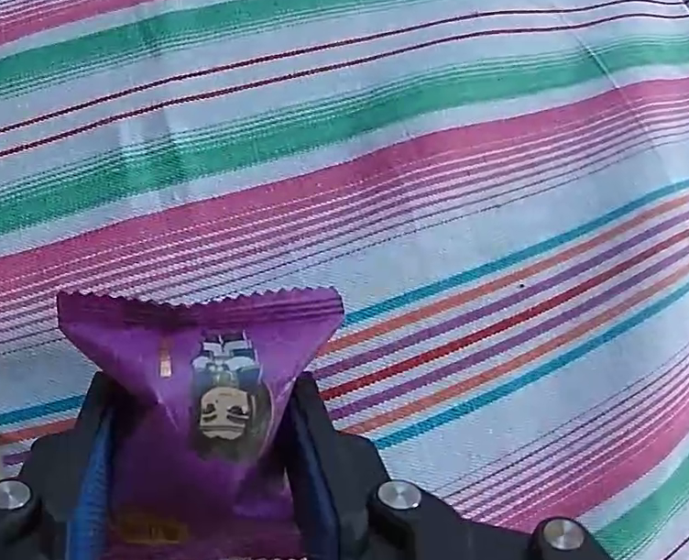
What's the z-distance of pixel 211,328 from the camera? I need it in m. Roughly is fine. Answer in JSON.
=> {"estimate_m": 0.10}
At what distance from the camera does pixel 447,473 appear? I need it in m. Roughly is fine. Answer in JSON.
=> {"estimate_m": 0.13}
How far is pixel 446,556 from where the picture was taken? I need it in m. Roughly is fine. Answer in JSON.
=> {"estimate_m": 0.07}
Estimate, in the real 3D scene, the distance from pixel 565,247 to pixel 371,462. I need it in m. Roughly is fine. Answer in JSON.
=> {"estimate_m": 0.09}
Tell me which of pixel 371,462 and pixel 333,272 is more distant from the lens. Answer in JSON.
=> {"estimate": "pixel 333,272"}
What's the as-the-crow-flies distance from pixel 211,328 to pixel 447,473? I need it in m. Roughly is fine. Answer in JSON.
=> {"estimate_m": 0.07}
